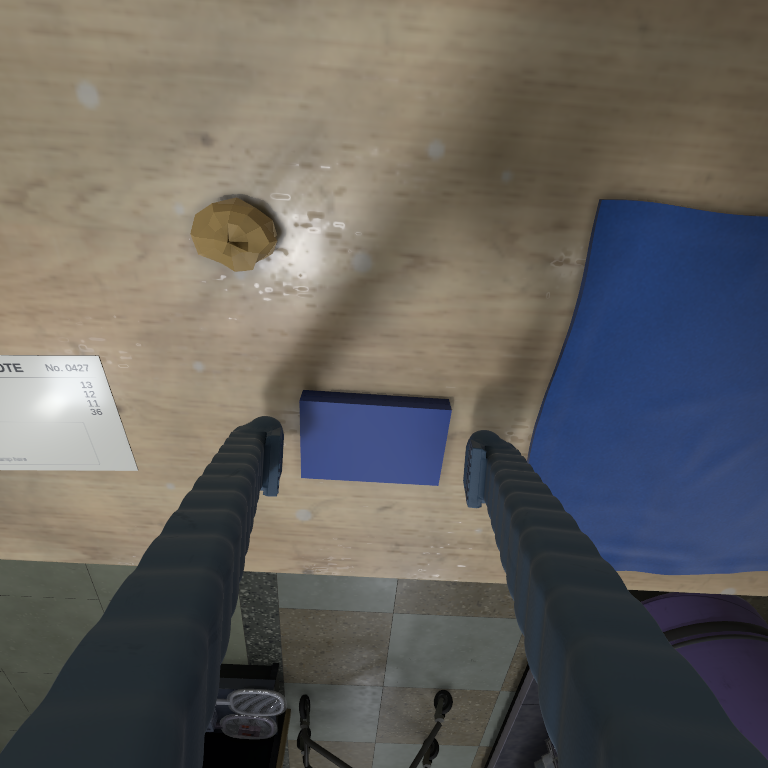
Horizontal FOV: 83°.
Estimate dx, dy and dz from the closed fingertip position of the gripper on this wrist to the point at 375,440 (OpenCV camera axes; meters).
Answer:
(0.000, -0.009, 0.027)

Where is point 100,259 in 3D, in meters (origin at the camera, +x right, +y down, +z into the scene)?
(-0.181, -0.080, 0.276)

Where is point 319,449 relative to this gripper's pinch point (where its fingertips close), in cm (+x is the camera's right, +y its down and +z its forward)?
(-4.3, -0.2, 3.1)

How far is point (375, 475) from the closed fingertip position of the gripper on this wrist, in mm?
48

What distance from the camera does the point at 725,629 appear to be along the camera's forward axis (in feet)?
2.16

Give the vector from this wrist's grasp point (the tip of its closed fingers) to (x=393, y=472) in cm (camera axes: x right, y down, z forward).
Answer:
(1.4, 1.8, 4.2)

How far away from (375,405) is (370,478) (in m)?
0.07

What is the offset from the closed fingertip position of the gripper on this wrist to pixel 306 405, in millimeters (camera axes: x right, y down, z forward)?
(-49, -36, 12)

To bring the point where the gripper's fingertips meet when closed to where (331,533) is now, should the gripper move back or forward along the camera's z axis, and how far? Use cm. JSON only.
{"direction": "forward", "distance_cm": 9.7}

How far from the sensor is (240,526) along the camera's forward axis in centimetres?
14.0

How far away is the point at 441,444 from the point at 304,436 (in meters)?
0.10

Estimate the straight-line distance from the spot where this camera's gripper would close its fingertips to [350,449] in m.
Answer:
0.04

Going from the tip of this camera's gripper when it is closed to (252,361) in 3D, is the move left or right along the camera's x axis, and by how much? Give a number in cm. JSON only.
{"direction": "left", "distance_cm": 8.8}

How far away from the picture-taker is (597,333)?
29.7 centimetres

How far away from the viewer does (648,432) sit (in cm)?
33.7

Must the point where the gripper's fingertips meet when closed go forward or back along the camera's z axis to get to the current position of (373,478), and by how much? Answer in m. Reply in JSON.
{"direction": "forward", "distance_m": 0.045}

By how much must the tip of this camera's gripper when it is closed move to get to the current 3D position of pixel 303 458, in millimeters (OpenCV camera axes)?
(-56, 6, 35)

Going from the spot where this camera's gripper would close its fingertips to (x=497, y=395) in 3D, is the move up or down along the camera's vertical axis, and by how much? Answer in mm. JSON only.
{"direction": "up", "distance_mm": 43}

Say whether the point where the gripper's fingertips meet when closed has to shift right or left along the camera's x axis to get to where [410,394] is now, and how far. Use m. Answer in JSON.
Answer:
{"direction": "right", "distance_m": 0.026}

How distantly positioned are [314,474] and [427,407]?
106mm
